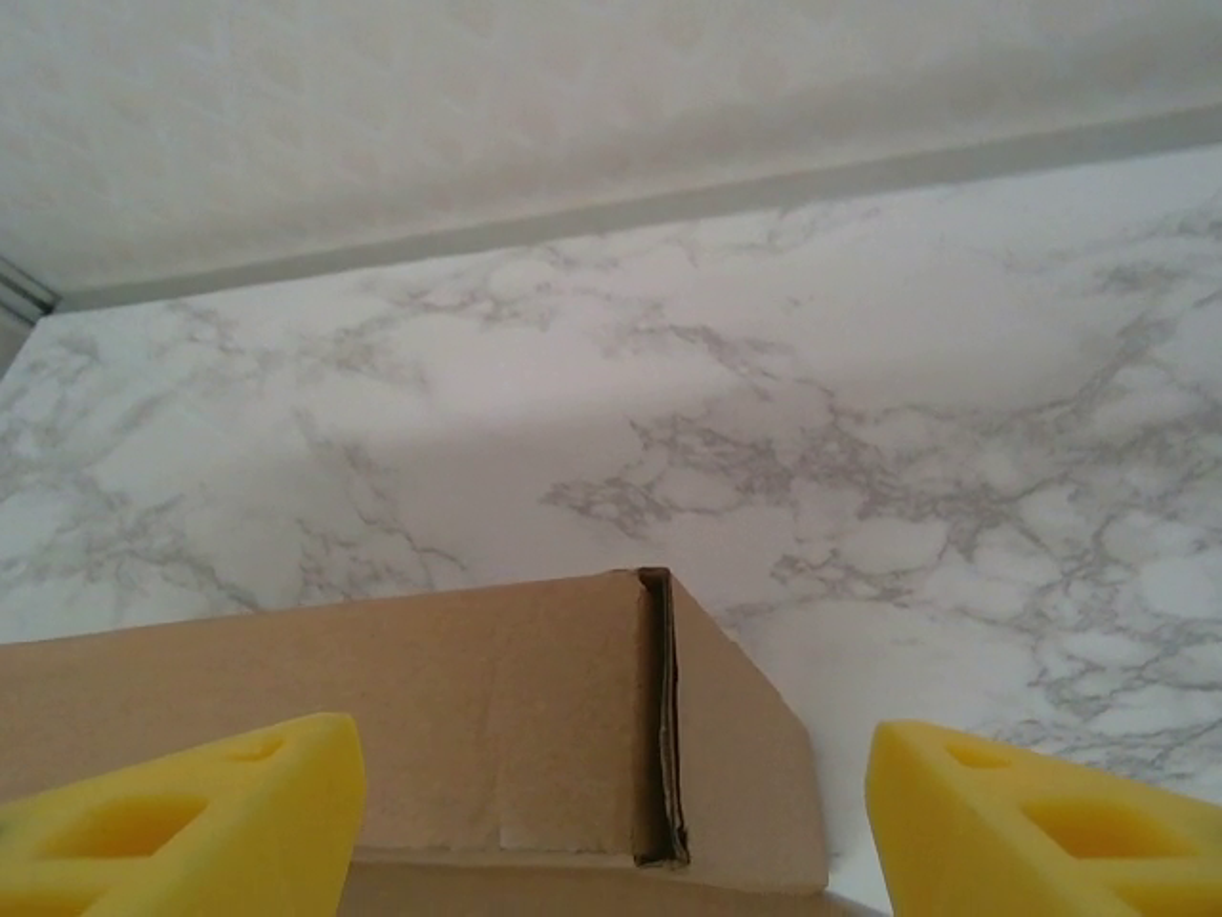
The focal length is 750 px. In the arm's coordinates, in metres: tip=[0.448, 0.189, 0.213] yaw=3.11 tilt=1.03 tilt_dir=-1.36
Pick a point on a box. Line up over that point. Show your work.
Box: pixel (569, 736)
Going straight down, the gripper lands at: (705, 801)
Gap right in the image ≈ -0.018 m
Gap up in the image ≈ 0.008 m
Image right, in the arm's axes = (cos(yaw), sin(yaw)) = (cos(3.11), sin(3.11)) = (-1.000, 0.032)
Image up, in the arm's axes = (-sin(yaw), cos(yaw)) = (-0.032, -1.000)
Move = gap right × image right + gap up × image up = -0.018 × (-1.000, 0.032) + 0.008 × (-0.032, -1.000) = (0.018, -0.009) m
New position = tip + move = (0.448, 0.189) + (0.018, -0.009) = (0.466, 0.180) m
Distance to move = √(0.018² + (-0.009)²) = 0.02012 m
Lined up before moving (within 0.02 m)? 0.02012 ≥ 0.02, so no
